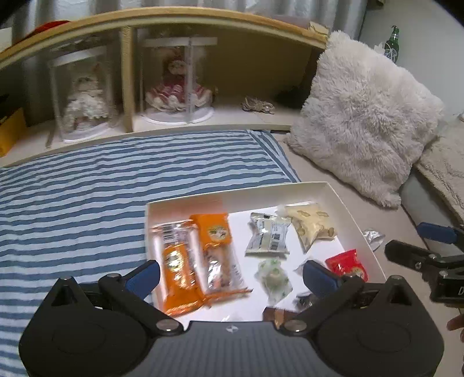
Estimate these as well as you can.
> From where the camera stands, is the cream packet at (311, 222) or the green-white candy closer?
the green-white candy
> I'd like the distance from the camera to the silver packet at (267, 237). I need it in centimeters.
31.5 centimeters
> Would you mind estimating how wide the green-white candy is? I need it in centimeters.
4.0 centimeters
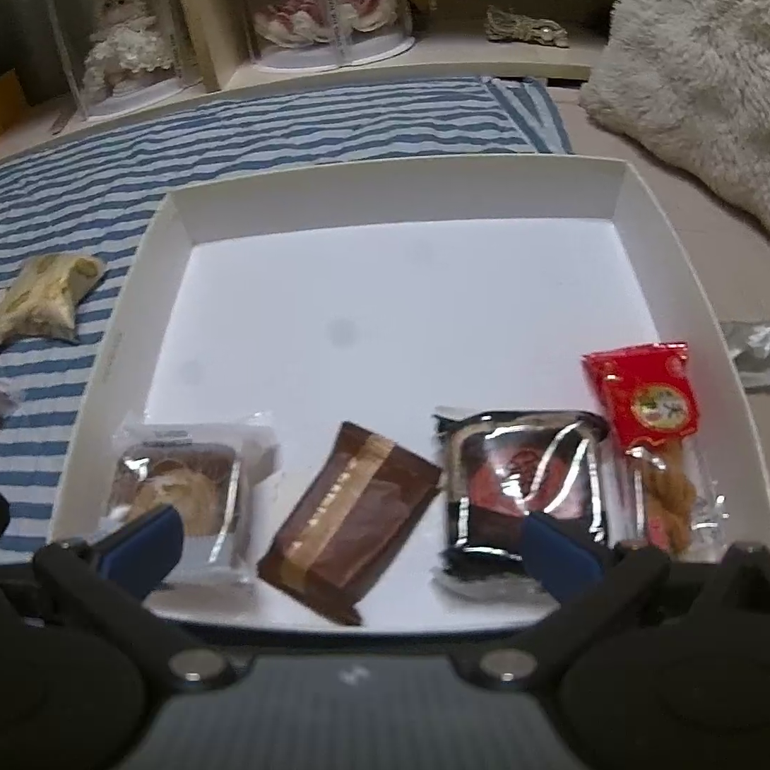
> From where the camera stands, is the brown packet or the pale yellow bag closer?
the brown packet
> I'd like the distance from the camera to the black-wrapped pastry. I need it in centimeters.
21.9 centimeters
